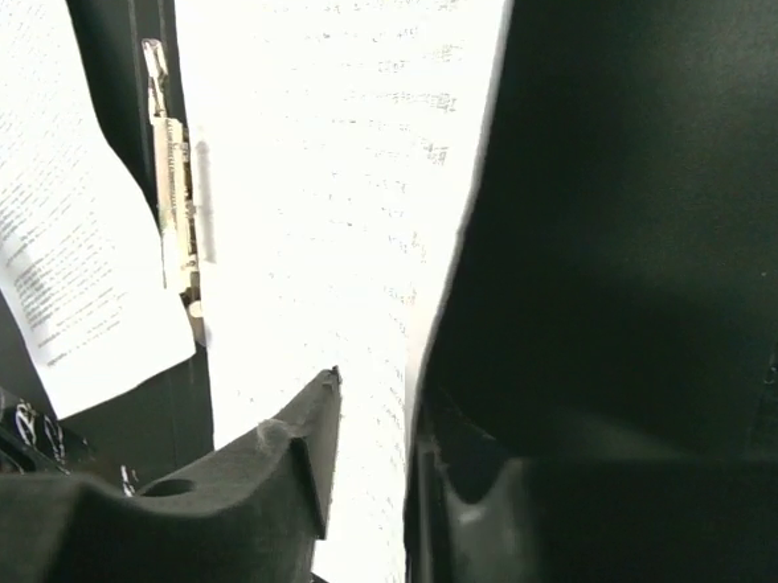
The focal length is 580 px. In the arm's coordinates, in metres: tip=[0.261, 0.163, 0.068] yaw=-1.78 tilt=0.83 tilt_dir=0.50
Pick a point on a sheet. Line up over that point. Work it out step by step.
Sheet: pixel (50, 196)
Spot straight below the gripper: (466, 330)
Offset right in the image ≈ -0.261 m
Offset up in the image ≈ 0.034 m
Image right, in the arm's axes = (cos(yaw), sin(yaw)) = (cos(-1.78), sin(-1.78)) = (-0.208, -0.978)
Image up, in the arm's axes = (-sin(yaw), cos(yaw)) = (0.978, -0.208)
Move = offset right * image right + offset up * image up = -0.261 * (-0.208, -0.978) + 0.034 * (0.978, -0.208) = (0.088, 0.248) m
New position = tip + move = (0.261, 0.163) + (0.088, 0.248) = (0.349, 0.411) m
Length of the move = sqrt(0.088^2 + 0.248^2) = 0.263 m
Already lined up (within 0.02 m)? 0.263 >= 0.02, so no
